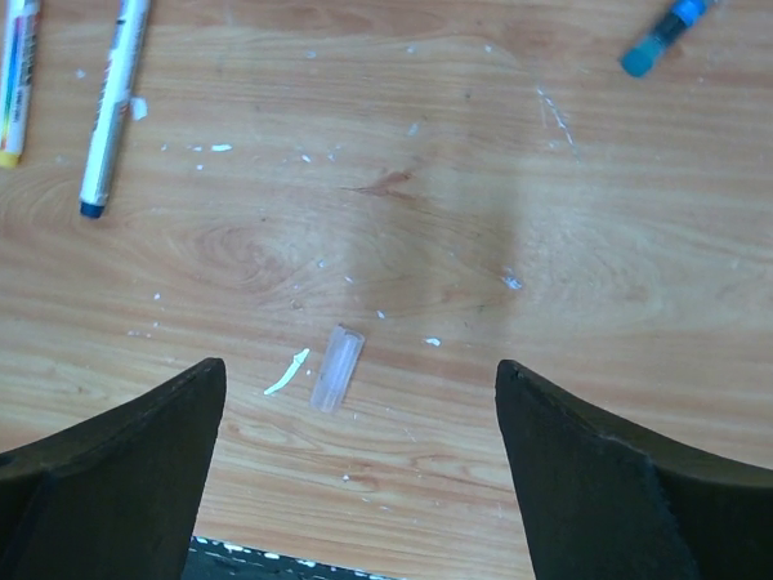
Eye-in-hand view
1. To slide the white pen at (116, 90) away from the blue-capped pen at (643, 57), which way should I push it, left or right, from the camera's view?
left
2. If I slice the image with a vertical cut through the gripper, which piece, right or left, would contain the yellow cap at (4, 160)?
left
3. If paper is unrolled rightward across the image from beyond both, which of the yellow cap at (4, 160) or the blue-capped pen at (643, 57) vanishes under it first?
the yellow cap
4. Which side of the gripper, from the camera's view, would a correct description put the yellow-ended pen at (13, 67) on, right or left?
left
